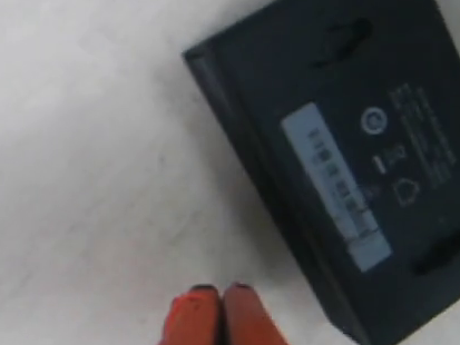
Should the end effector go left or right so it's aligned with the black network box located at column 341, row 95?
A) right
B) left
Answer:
A
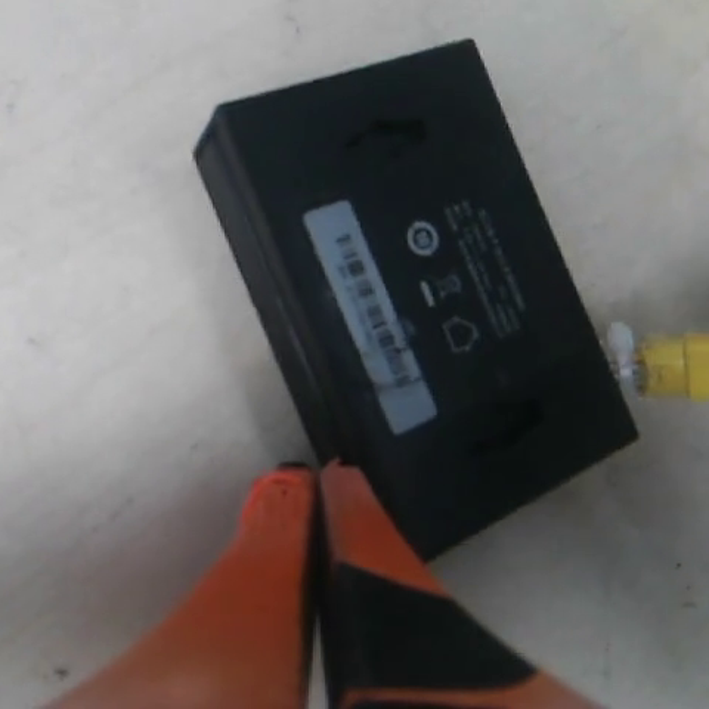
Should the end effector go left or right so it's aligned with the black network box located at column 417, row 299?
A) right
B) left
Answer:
A
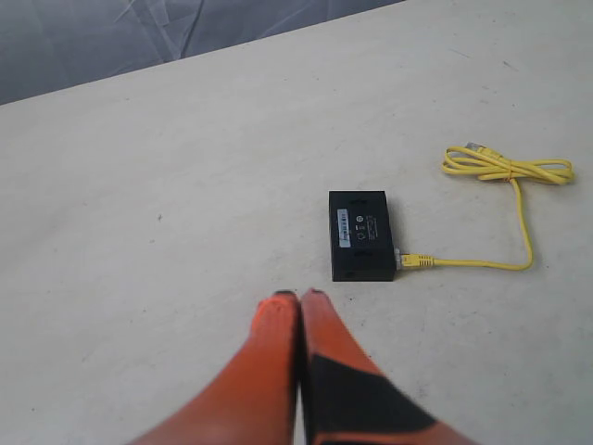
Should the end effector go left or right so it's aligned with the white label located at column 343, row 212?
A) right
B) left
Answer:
A
